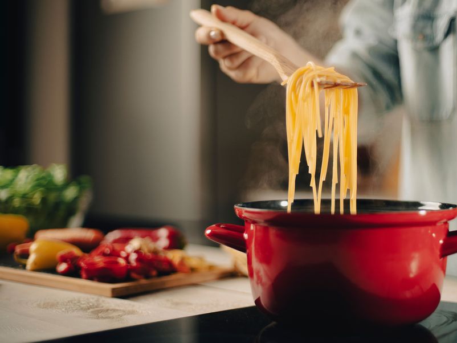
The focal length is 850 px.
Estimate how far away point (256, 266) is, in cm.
85.7
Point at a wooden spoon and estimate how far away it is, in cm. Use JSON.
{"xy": [260, 48], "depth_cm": 107.8}
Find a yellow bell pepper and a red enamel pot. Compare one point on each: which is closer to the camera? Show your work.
Yellow bell pepper: pixel (47, 253), depth ≈ 121.8 cm
Red enamel pot: pixel (347, 260), depth ≈ 81.8 cm
Compare the depths: 81.8 < 121.8
Closer to the camera: red enamel pot
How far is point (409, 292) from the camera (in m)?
0.835
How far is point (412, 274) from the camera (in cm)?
83.6
